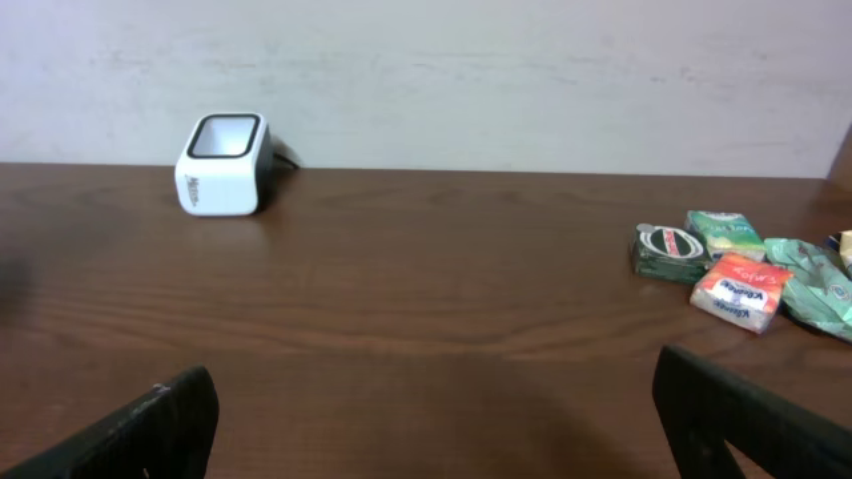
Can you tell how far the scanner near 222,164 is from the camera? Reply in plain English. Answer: Its depth is about 466 millimeters.
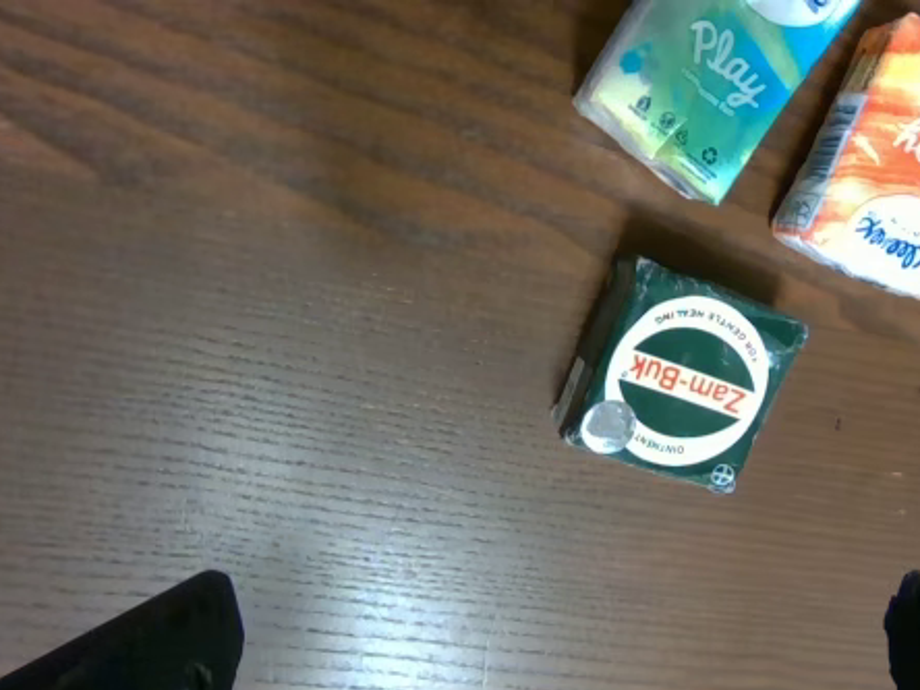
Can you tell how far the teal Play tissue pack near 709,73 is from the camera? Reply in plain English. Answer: Its depth is about 182 millimeters.
